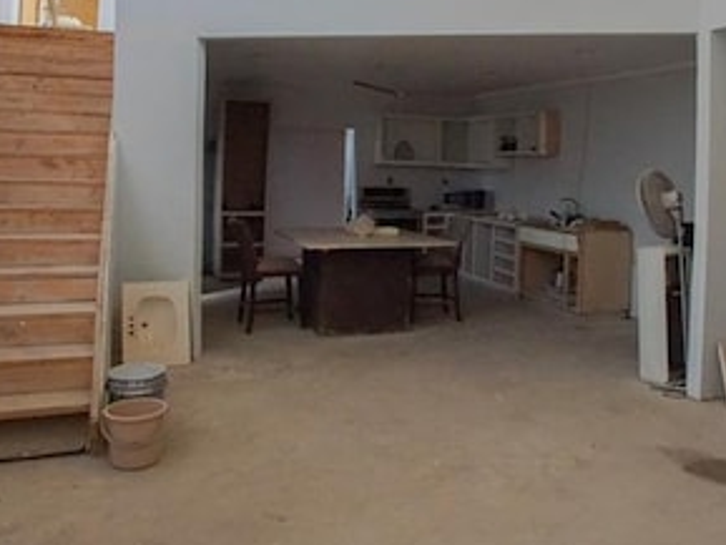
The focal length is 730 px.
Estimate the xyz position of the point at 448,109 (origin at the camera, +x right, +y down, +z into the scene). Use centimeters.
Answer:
(120, -226, 984)

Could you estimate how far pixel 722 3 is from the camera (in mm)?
4105

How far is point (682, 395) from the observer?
15.3ft

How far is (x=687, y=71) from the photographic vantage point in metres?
6.17

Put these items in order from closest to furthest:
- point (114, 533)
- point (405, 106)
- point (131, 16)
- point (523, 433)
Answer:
1. point (114, 533)
2. point (523, 433)
3. point (131, 16)
4. point (405, 106)

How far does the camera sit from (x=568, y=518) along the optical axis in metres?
3.11

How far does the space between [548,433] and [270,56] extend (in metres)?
4.17

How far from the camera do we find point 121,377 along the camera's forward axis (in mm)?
4098

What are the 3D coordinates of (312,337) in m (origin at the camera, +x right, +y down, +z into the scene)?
(-0.37, 0.50, 6.20)

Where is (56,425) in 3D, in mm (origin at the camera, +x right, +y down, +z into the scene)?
(-1452, 708, 3915)

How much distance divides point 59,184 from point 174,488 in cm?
262

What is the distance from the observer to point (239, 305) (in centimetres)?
727

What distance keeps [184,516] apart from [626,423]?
2411 millimetres

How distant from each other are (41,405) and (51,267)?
1130mm

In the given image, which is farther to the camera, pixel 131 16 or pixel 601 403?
pixel 131 16

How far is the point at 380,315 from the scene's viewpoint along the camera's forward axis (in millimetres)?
6373

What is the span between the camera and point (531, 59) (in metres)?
6.14

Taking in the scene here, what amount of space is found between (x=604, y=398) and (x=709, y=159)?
164 centimetres

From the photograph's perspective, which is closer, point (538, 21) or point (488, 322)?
point (538, 21)

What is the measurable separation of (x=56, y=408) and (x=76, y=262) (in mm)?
1212

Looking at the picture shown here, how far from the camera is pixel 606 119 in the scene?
7.26m

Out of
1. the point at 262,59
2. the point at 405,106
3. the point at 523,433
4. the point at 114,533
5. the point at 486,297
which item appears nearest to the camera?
the point at 114,533

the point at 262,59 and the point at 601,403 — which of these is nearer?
the point at 601,403
